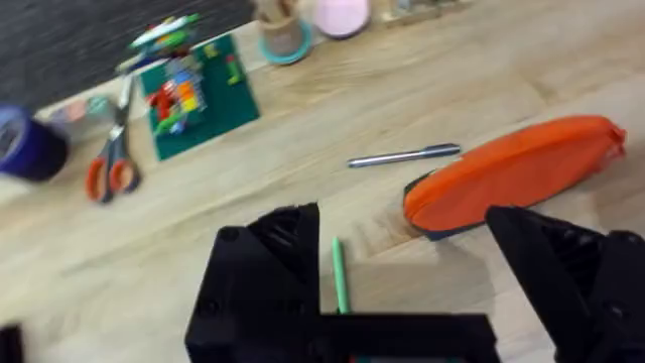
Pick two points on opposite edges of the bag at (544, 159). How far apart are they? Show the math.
True size ≈ 23.3 cm
Edge pixels: (404, 215), (620, 129)
Apparent size = sqrt((620 - 404)^2 + (215 - 129)^2) = 232 px
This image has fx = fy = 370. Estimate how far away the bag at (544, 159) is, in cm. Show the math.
Depth = focal length * true size / apparent size = 370 * 23.3 / 232 = 37.2 cm
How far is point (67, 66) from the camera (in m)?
1.739
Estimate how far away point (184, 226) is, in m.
0.500
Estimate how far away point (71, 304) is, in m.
0.493
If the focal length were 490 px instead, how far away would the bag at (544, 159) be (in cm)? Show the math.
Depth = focal length * true size / apparent size = 490 * 23.3 / 232 = 49.2 cm
